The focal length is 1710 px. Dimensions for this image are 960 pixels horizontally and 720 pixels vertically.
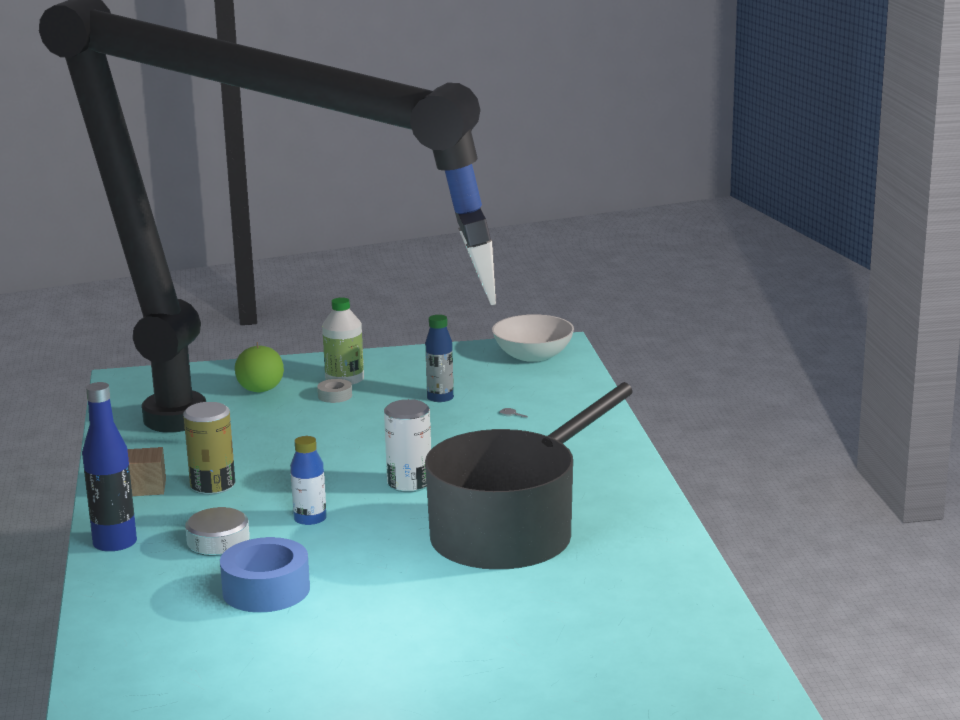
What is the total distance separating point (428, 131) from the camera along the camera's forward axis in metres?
2.367

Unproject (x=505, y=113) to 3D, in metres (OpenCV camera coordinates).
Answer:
(0.087, -0.837, 5.806)

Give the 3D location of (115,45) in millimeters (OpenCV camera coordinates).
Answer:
(-530, -457, 2485)

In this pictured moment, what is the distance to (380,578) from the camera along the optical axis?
224.0 centimetres

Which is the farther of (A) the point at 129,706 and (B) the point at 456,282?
(B) the point at 456,282

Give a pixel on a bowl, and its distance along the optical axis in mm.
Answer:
(533, 336), 3004 mm

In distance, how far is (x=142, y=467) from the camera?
2.465 m

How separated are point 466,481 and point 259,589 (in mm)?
381

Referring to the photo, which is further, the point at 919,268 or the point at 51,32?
the point at 919,268

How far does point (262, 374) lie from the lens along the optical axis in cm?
279.3

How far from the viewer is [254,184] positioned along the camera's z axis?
557.4cm

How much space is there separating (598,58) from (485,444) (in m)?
3.670

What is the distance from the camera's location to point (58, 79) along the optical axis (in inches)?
206.07

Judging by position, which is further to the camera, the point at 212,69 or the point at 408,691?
the point at 212,69

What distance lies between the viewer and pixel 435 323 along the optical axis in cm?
273.6

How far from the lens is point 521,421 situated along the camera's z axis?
270.1cm

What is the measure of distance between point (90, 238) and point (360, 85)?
3.226 meters

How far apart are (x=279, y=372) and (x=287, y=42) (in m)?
2.847
